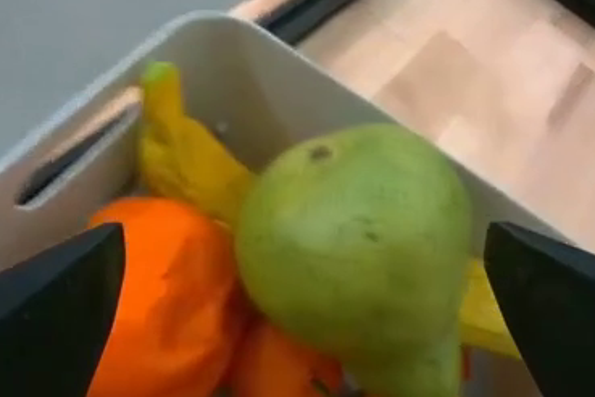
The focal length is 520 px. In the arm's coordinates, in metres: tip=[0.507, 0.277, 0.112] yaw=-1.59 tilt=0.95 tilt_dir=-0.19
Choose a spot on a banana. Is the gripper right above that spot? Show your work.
Banana: pixel (181, 154)
Spot straight below the gripper: (256, 310)
Gap right in the picture ≈ -0.025 m
Gap up in the picture ≈ 0.061 m
Picture right, in the arm's axes = (cos(yaw), sin(yaw)) = (cos(-1.59), sin(-1.59)) = (-0.019, -1.000)
Picture up, in the arm's axes = (-sin(yaw), cos(yaw)) = (1.000, -0.019)
Move = gap right × picture right + gap up × picture up = -0.025 × (-0.019, -1.000) + 0.061 × (1.000, -0.019) = (0.061, 0.024) m
Target = tip + move = (0.507, 0.277) + (0.061, 0.024) = (0.568, 0.301) m
Distance to move = √(0.061² + 0.024²) = 0.066 m
Lined up (within 0.02 m)? 0.066 ≥ 0.02, so no
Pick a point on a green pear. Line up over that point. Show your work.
Green pear: pixel (357, 257)
Spot straight below the gripper: (256, 310)
Gap right in the picture ≈ 0.022 m
Gap up in the picture ≈ 0.009 m
Picture right, in the arm's axes = (cos(yaw), sin(yaw)) = (cos(-1.59), sin(-1.59)) = (-0.019, -1.000)
Picture up, in the arm's axes = (-sin(yaw), cos(yaw)) = (1.000, -0.019)
Move = gap right × picture right + gap up × picture up = 0.022 × (-0.019, -1.000) + 0.009 × (1.000, -0.019) = (0.009, -0.022) m
Target = tip + move = (0.507, 0.277) + (0.009, -0.022) = (0.516, 0.255) m
Distance to move = √(0.009² + (-0.022)²) = 0.024 m
Lined up to begin with (within 0.02 m)? 0.024 ≥ 0.02, so no
